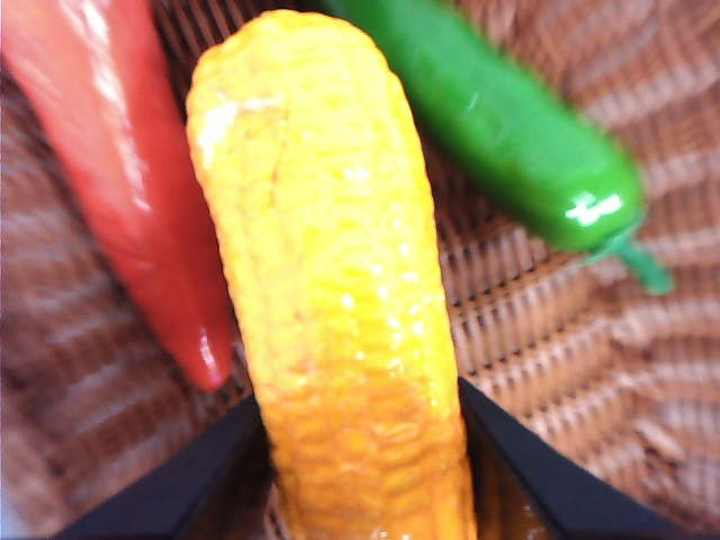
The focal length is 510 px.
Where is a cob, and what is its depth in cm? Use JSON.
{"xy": [338, 281], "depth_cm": 8.0}
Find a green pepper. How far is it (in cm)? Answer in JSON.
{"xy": [505, 125], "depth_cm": 13.5}
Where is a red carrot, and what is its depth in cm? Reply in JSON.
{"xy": [125, 192], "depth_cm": 12.9}
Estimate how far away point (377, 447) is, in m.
0.082
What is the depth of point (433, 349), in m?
0.086
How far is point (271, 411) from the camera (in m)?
0.087
